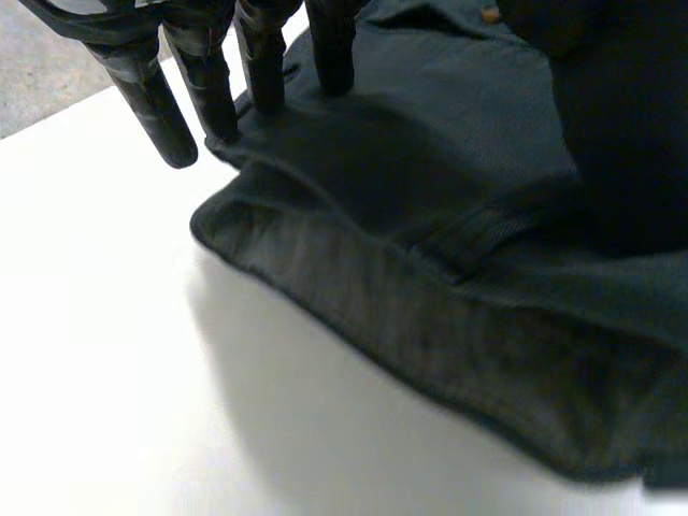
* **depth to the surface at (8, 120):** 526 millimetres
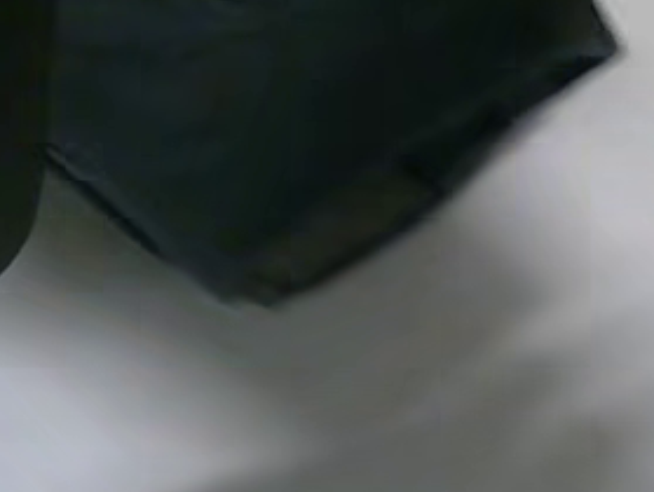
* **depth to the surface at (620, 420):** 226 millimetres
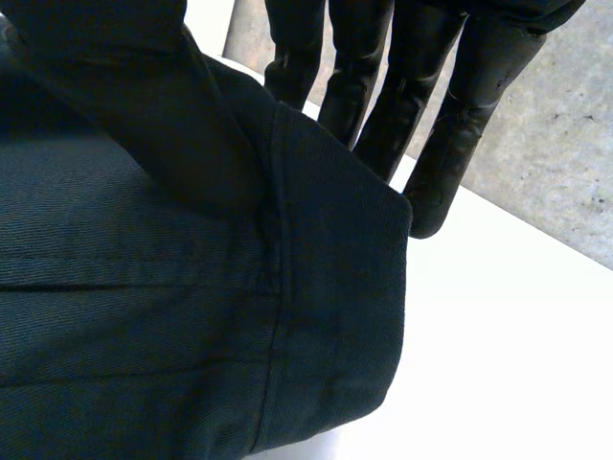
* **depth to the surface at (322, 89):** 751 millimetres
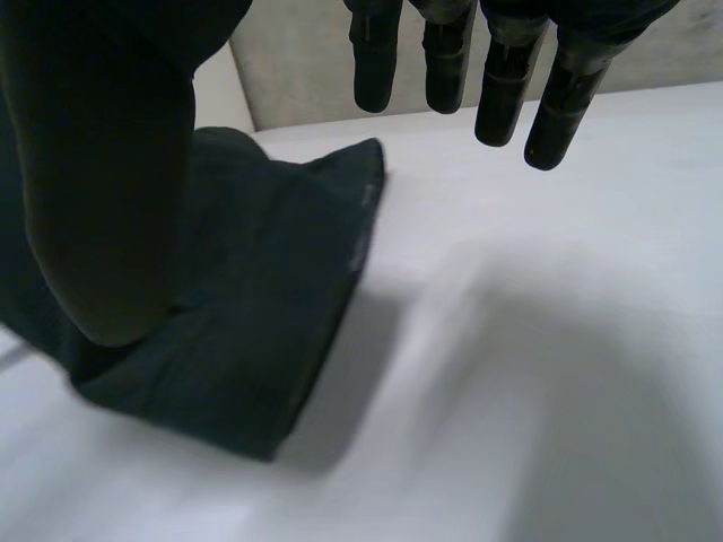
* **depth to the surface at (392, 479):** 150 millimetres
